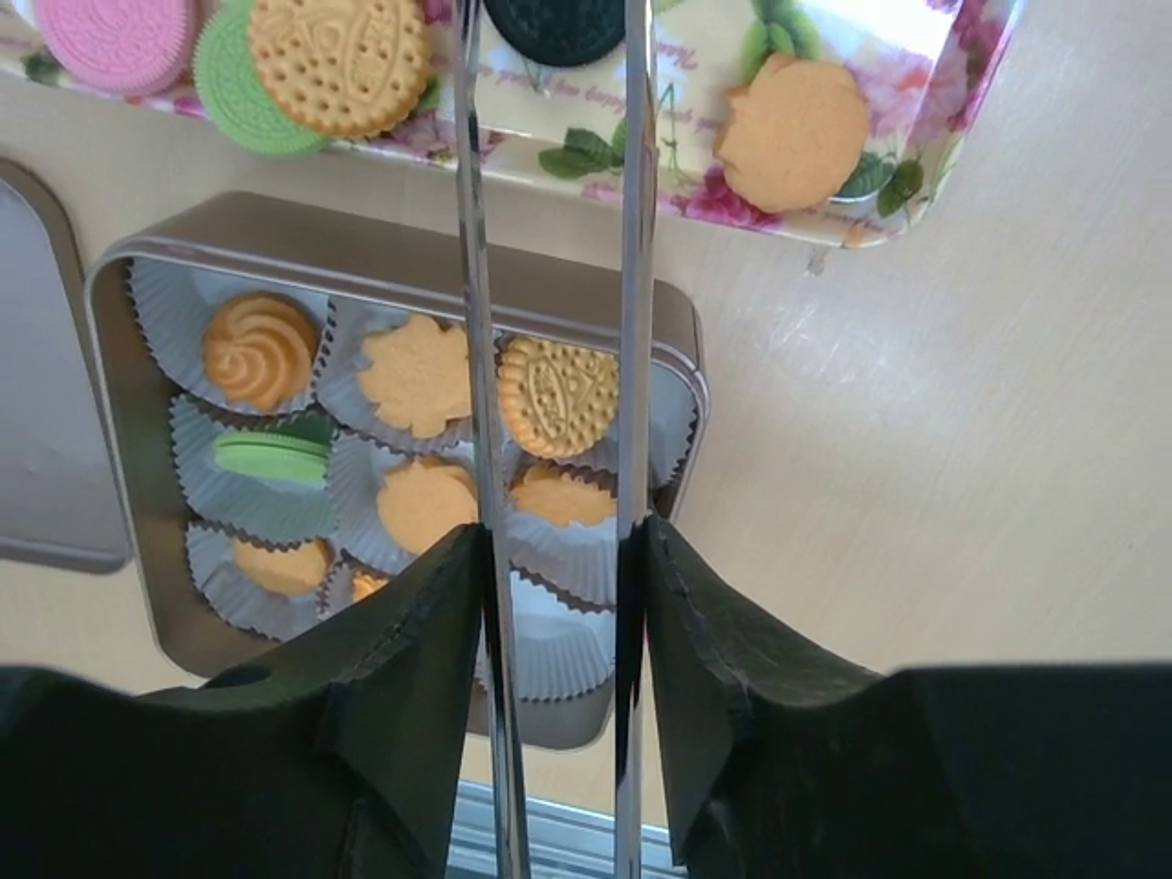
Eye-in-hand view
What's the straight distance from the floral tray seen at (922,59) over to the orange cookie seen at (792,138)?
approximately 4.4 centimeters
Any idea how wide the orange cookie seen at (792,138) is?
approximately 3.8 centimeters
